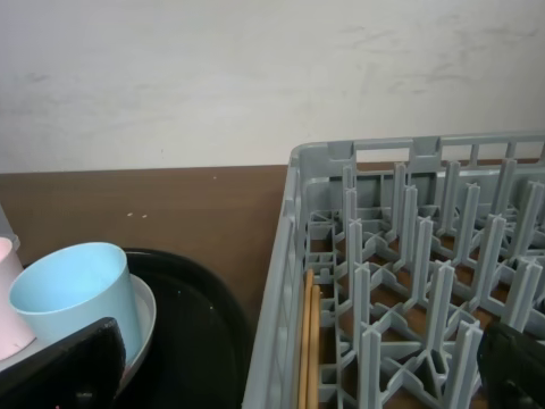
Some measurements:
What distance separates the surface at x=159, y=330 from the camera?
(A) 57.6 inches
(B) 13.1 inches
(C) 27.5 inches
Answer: B
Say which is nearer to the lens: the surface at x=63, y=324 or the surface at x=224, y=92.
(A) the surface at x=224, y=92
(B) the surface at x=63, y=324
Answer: B
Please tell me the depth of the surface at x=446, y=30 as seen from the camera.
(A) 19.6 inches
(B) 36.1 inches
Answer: A
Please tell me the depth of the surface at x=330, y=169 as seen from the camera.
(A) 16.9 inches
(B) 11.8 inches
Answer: A
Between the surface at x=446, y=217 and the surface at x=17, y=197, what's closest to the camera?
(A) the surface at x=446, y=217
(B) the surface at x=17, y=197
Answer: A
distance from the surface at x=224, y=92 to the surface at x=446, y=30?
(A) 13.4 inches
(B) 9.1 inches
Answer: A
